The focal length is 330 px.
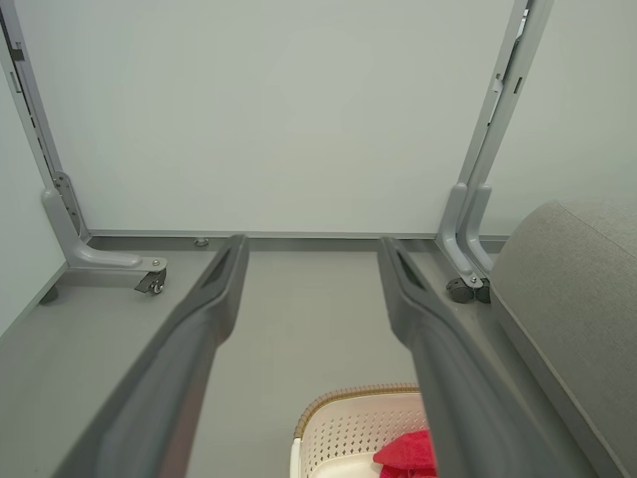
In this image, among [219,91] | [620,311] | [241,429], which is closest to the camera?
[620,311]

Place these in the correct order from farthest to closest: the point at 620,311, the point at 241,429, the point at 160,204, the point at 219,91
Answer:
the point at 160,204, the point at 219,91, the point at 241,429, the point at 620,311

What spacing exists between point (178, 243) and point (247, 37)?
1.848 ft

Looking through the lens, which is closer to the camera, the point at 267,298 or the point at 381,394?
the point at 381,394

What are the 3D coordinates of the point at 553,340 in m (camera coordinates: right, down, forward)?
(0.383, 0.166, 0.538)

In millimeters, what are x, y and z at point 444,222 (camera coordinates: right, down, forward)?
(345, -45, 897)

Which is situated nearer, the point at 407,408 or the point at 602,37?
the point at 407,408

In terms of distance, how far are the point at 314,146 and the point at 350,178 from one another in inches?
4.82

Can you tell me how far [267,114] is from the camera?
26.92 inches

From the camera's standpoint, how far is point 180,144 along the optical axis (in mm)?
694

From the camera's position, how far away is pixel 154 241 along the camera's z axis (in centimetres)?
87.9

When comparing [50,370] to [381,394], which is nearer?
[381,394]

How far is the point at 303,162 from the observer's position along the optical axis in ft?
2.485

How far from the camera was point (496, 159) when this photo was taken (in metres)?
0.816

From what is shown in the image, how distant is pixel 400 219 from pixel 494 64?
16.12 inches

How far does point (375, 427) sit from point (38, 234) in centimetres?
69.1

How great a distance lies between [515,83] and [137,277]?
0.958 meters

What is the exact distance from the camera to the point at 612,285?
0.457 meters

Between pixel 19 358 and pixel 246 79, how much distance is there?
0.705 meters

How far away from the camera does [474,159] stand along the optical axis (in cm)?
81.2

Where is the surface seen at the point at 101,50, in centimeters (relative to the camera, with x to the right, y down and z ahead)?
(-41.2, -36.0, 57.1)

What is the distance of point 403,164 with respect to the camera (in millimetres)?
793

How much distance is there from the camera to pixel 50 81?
58.6 centimetres
